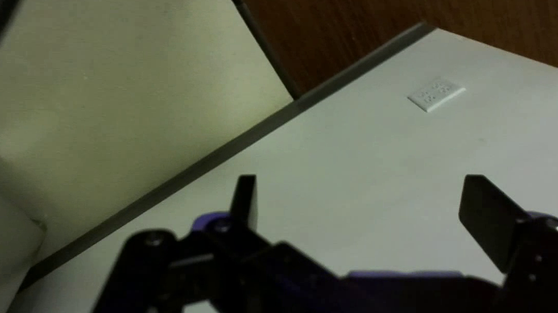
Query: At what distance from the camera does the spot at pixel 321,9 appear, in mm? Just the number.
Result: 1388
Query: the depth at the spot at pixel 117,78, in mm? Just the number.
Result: 1342
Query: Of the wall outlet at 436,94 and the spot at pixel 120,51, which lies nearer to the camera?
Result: wall outlet at 436,94
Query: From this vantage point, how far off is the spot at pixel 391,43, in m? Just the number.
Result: 1.437
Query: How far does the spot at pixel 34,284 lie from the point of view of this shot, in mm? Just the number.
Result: 1436
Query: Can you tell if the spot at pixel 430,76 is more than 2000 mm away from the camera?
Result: No.
